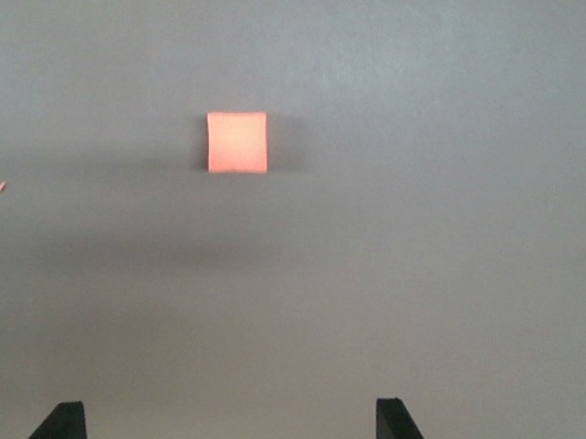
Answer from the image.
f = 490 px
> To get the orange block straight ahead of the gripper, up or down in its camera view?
Up.
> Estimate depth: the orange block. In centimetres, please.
~53 centimeters.
